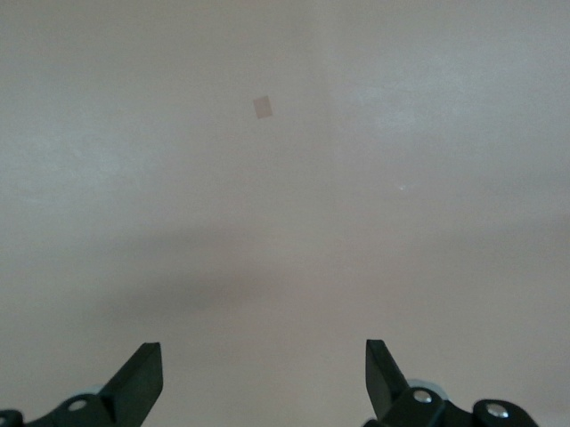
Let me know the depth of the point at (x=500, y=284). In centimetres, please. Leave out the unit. 54.2
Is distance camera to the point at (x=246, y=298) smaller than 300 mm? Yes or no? No.
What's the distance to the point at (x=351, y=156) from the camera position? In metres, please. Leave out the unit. 0.510
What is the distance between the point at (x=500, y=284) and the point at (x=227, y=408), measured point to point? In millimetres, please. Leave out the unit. 493
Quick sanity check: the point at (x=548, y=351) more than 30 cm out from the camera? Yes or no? Yes.
